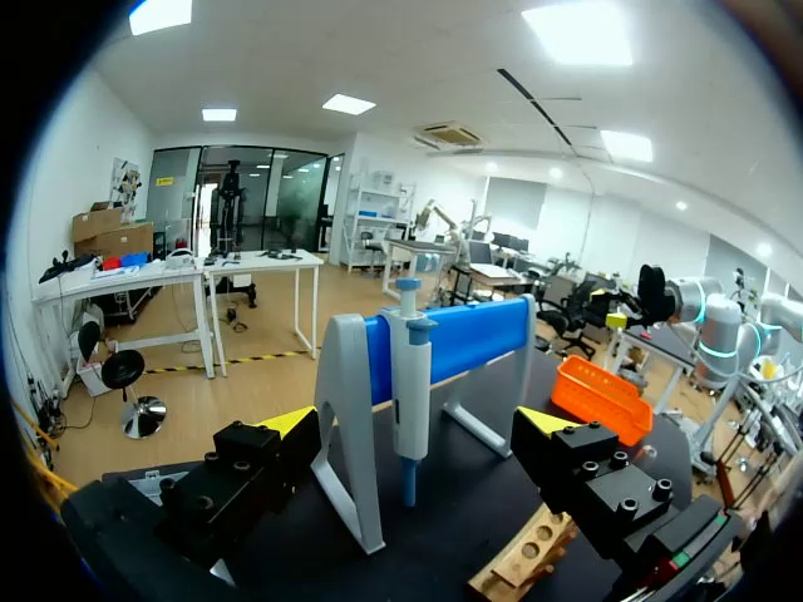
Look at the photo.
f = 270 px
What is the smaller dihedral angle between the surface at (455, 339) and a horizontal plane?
73 degrees.
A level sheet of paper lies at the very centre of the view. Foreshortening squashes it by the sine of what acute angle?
19 degrees.
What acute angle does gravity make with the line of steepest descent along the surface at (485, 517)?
90 degrees.
